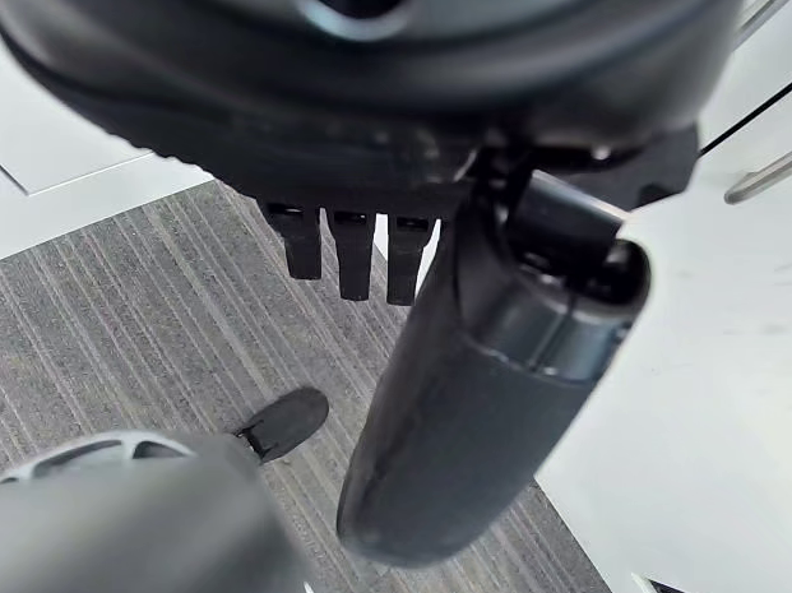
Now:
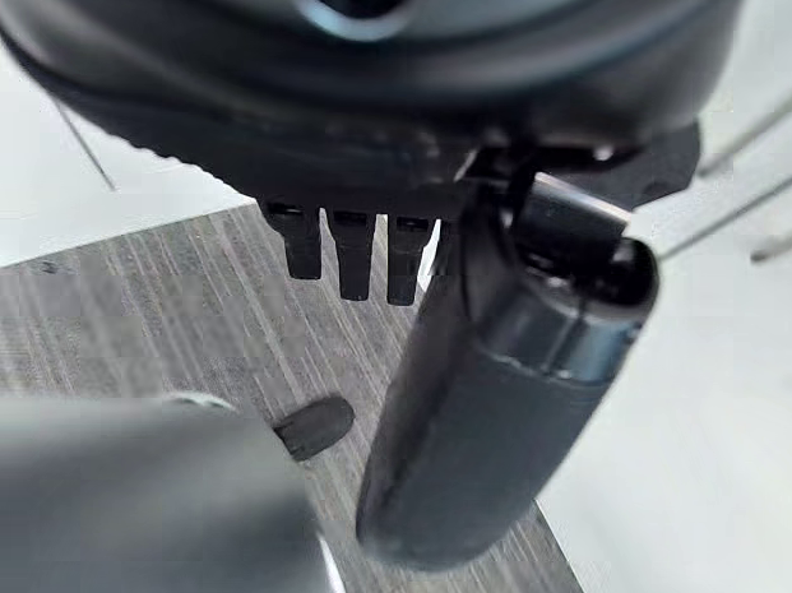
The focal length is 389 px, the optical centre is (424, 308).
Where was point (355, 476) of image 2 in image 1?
[337, 465]
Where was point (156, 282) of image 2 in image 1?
[93, 288]
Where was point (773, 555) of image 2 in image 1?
[760, 500]
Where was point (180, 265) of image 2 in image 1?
[118, 267]
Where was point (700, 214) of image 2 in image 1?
hidden
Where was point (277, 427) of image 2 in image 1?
[245, 428]
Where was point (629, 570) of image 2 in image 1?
[619, 523]
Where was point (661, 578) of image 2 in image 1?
[651, 528]
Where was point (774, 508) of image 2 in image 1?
[758, 453]
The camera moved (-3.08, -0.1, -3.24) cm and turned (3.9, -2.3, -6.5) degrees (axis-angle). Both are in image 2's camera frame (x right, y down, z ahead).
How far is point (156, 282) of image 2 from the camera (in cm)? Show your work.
Same point in image 1: (93, 288)
Lens distortion: small
Corrected for the turn = (93, 288) rotated by (-3.9, 2.3, 6.5) degrees = (123, 280)
Disparity in x = 123 − 156 = -33 px
Pixels from centre = 123 − 424 = -301 px
Depth = (focal length × move right − pixels from centre × move ahead) / disparity = (389 × (-3.08) − (-301) × (-3.24)) / (-33) = (-1198.12 − 975.24) / (-33) = -2173.36 / (-33) = 65.9 cm
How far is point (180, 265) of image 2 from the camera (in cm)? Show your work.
Same point in image 1: (118, 267)
Lens distortion: small
Corrected for the turn = (118, 267) rotated by (-3.9, 2.3, 6.5) degrees = (149, 262)
Disparity in x = 149 − 180 = -31 px
Pixels from centre = 149 − 424 = -275 px
Depth = (focal length × move right − pixels from centre × move ahead) / disparity = (389 × (-3.08) − (-275) × (-3.24)) / (-31) = (-1198.12 − 891) / (-31) = -2089.12 / (-31) = 67.4 cm
